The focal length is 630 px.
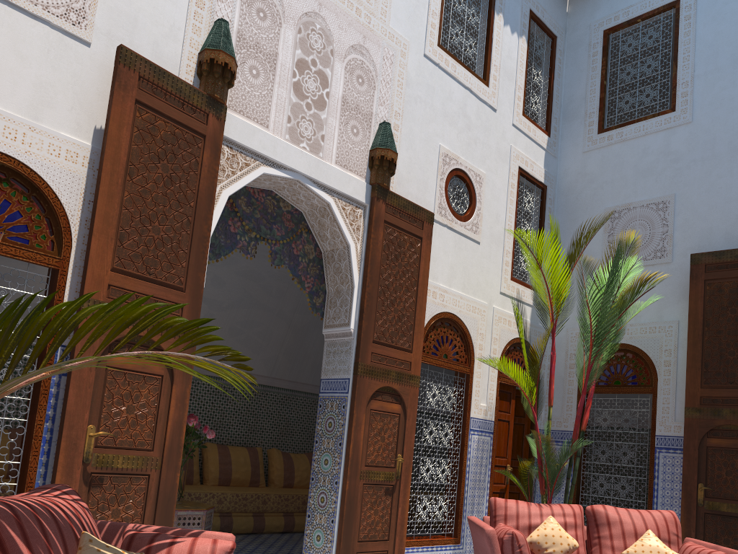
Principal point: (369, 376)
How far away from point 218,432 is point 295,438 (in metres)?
0.90

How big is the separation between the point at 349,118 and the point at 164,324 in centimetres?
230

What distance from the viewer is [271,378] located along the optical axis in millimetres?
6254

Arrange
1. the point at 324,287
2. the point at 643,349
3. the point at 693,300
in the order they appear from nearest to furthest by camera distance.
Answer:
the point at 324,287
the point at 693,300
the point at 643,349

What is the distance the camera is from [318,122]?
12.1ft

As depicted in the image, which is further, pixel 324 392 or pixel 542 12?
pixel 542 12

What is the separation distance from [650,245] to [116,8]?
4034 mm

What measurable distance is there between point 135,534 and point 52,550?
340 millimetres

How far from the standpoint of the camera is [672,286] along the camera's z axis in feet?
15.8

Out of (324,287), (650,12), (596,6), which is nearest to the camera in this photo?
(324,287)

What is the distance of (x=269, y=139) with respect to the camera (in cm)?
343

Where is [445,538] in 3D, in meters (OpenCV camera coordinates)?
(0.55, 1.15, 4.51)

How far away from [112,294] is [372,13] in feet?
8.56

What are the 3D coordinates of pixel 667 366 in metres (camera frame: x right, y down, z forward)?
(2.25, -0.08, 4.76)

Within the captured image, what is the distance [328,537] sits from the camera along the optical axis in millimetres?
3770

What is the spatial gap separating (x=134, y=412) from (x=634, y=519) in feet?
9.09

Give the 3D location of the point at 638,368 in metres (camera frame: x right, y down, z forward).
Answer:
(2.11, -0.06, 4.93)

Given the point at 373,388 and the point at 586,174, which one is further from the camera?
the point at 586,174

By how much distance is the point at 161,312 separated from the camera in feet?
7.15

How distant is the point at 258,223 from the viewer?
12.2 feet

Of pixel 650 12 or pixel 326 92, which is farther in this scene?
pixel 650 12

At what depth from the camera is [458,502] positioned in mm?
4618

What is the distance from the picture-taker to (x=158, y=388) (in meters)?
2.91
